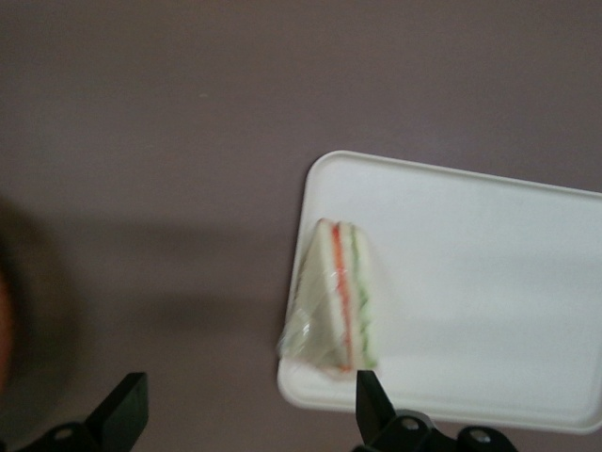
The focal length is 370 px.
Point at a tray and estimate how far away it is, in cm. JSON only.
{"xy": [470, 273], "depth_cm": 38.8}
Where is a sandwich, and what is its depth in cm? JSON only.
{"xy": [337, 297], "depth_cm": 34.3}
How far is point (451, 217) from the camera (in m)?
0.38
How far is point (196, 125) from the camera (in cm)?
35.7
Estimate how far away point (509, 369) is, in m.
0.40
